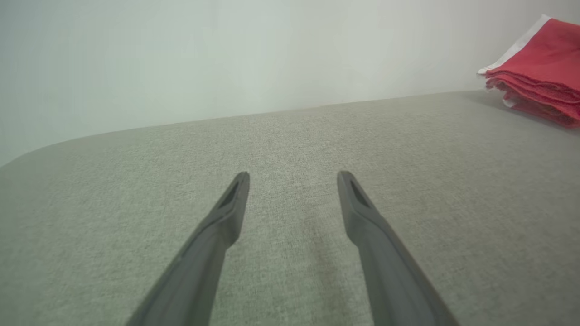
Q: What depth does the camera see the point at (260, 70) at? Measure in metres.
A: The camera is 0.448 metres from the point at (260, 70).
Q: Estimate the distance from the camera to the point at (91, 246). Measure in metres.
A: The depth is 0.143 metres.
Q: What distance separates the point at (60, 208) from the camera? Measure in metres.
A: The depth is 0.175 metres.
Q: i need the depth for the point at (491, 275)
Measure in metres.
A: Close to 0.120 metres.
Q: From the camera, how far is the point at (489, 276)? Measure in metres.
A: Roughly 0.120 metres from the viewpoint.
